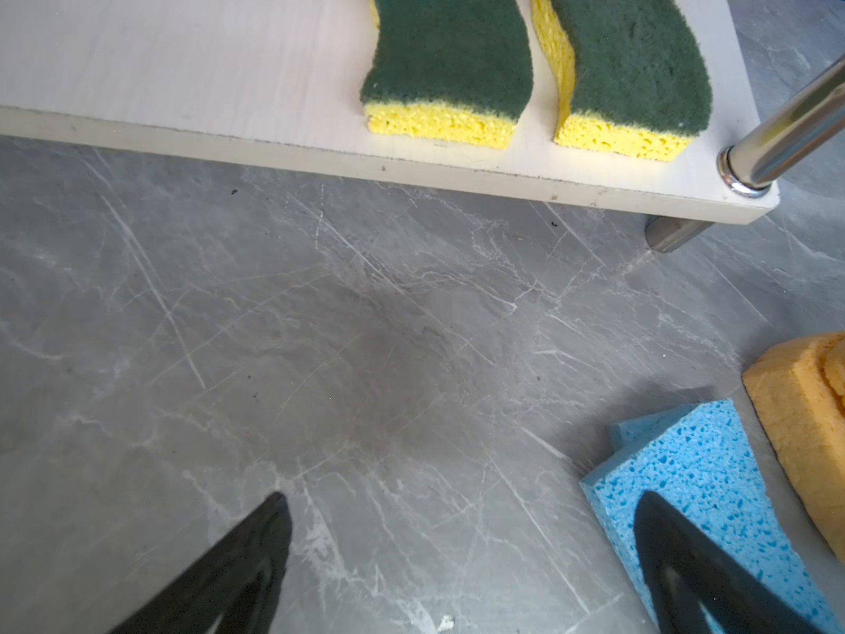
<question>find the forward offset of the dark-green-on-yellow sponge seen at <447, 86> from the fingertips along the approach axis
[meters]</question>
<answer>0.102m.</answer>
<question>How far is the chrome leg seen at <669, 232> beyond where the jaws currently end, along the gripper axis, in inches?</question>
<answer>6.5in.</answer>
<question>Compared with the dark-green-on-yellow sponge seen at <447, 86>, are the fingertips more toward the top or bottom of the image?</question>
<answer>Bottom.</answer>
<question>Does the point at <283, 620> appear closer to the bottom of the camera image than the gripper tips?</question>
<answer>Yes.</answer>
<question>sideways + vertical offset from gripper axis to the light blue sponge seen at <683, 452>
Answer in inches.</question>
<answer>Right: 4.4in and down: 2.0in.</answer>
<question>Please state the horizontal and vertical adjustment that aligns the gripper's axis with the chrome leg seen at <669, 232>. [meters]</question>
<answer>Right: 0.136m and up: 0.027m.</answer>
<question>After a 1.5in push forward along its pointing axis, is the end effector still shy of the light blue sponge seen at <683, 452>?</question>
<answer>Yes.</answer>
